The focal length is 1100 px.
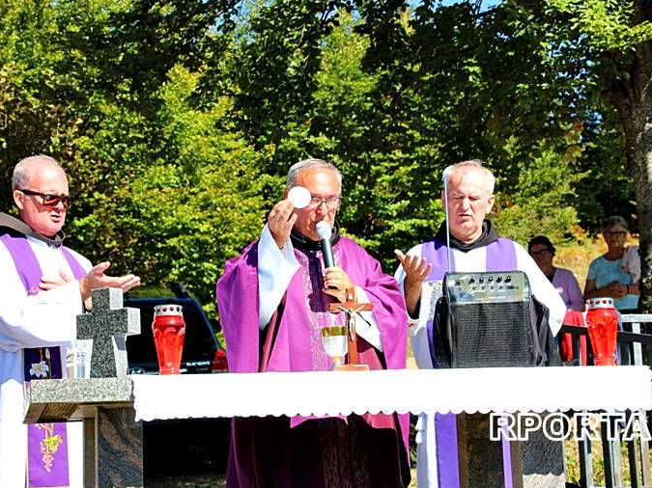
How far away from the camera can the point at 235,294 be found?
4640 millimetres

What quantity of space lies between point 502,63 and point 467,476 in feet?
20.1

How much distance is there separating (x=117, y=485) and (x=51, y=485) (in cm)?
205

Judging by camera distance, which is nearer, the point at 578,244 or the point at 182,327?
the point at 182,327

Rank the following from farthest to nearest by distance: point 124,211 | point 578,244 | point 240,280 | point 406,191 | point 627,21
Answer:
point 578,244, point 124,211, point 406,191, point 627,21, point 240,280

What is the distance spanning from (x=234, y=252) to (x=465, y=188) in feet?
44.3

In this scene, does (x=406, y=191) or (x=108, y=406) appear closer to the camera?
(x=108, y=406)

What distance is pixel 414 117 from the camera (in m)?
11.8

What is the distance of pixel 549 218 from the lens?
28.9 meters

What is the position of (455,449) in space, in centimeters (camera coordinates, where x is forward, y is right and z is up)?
(532, 62, -100)

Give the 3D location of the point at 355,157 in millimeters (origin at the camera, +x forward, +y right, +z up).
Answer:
(12025, 327, 944)

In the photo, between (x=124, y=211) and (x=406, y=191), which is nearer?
(x=406, y=191)

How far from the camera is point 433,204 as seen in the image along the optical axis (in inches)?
838

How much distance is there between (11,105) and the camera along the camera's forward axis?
1181 cm

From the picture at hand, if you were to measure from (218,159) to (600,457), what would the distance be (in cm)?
1142

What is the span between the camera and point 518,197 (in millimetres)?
27074

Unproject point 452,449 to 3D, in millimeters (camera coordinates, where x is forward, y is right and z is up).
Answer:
(5329, 612, -997)

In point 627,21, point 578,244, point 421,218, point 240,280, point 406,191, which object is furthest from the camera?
point 578,244

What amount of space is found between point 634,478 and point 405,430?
75.5 inches

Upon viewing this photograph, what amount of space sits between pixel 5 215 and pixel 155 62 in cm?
586

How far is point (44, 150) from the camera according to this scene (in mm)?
11899

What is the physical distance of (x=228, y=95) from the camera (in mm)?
12649

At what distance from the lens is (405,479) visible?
4823mm
